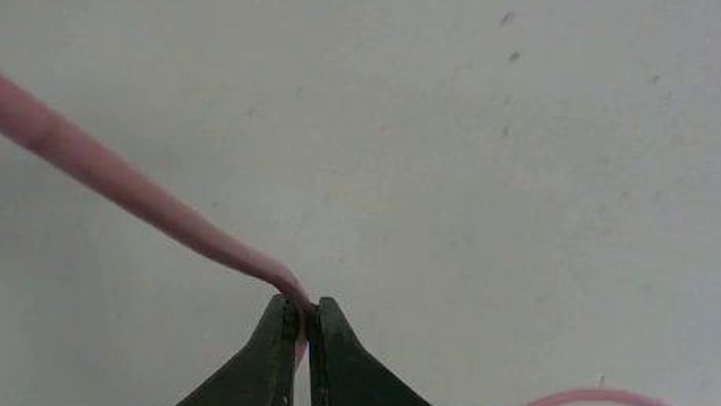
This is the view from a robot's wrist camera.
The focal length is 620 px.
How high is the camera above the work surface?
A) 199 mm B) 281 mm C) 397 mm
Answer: B) 281 mm
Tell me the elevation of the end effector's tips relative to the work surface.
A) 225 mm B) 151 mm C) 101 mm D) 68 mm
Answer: B) 151 mm
